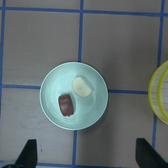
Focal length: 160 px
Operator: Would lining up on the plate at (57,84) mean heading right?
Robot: No
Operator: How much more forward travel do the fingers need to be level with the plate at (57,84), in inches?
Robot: 13.5 in
